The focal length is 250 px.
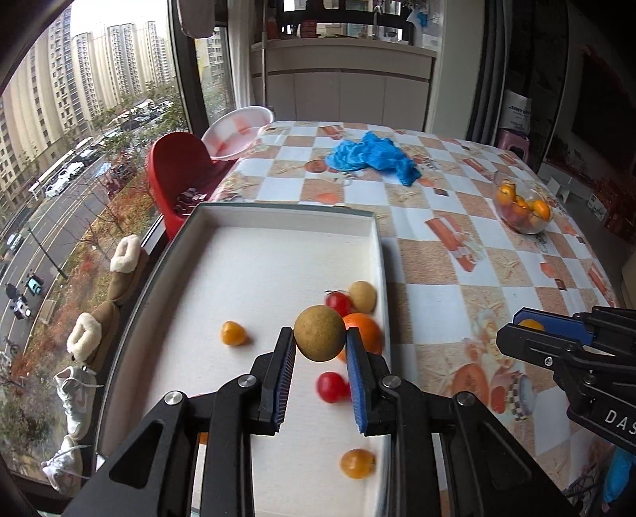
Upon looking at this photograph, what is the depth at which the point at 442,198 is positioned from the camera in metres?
0.335

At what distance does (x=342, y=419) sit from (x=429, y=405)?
4.32 inches

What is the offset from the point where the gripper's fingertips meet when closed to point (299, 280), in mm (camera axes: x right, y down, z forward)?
(-20, -26, 103)

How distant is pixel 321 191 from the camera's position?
0.339m

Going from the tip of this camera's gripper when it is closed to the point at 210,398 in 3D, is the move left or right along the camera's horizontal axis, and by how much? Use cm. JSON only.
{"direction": "left", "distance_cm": 3.8}

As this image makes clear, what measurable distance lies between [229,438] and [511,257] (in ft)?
1.165

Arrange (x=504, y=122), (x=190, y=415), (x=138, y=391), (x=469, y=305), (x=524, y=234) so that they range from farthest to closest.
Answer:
(x=504, y=122) → (x=524, y=234) → (x=469, y=305) → (x=138, y=391) → (x=190, y=415)

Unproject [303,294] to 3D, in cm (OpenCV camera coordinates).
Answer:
(-1.5, 2.0, 22.4)

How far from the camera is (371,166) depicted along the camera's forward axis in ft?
1.282

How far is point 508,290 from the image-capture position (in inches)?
8.88

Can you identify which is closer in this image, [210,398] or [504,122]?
[210,398]

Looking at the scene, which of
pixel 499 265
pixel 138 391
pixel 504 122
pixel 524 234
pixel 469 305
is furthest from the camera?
pixel 504 122

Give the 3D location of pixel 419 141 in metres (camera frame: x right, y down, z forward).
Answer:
(0.236, -0.311, 0.492)

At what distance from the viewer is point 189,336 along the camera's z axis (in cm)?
19.1

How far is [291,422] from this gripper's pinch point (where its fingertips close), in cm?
7.9

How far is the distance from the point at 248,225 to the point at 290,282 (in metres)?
0.100

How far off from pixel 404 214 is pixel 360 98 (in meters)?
1.393

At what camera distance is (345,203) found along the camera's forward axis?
322 millimetres

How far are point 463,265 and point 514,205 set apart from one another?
14.6cm

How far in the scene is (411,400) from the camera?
0.217 feet

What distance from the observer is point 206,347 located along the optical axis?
0.608 ft

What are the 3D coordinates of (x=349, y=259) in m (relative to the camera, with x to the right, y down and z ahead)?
(0.029, -0.013, 0.252)

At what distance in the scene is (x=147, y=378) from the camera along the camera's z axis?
161 millimetres

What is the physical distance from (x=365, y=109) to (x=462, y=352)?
5.226 feet

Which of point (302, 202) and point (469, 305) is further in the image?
point (302, 202)

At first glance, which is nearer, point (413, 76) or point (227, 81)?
point (413, 76)

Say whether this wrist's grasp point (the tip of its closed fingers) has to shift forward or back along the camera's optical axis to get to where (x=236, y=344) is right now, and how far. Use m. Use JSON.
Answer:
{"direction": "forward", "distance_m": 0.058}
